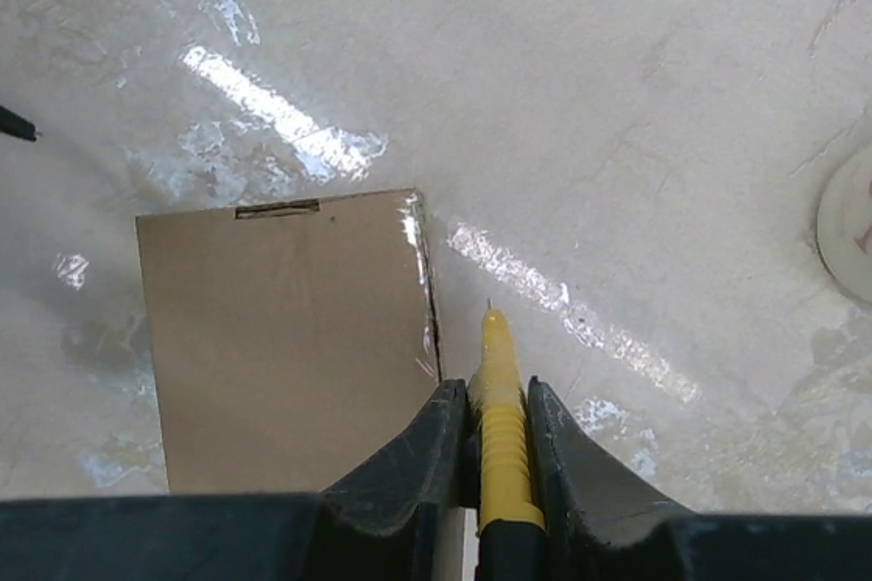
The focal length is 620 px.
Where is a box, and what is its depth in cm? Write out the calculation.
Location: (291, 310)
Edges: (153, 360), (437, 332)
Span in pixels = √((437 - 153)² + (360 - 332)²) = 285 px
Physical span ≈ 10.1 cm
Depth = focal length · physical span / span in pixels = 620 · 10.1 / 285 = 22.0 cm
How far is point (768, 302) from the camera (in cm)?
28.9
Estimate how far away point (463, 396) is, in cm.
13.3
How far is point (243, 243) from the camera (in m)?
0.216
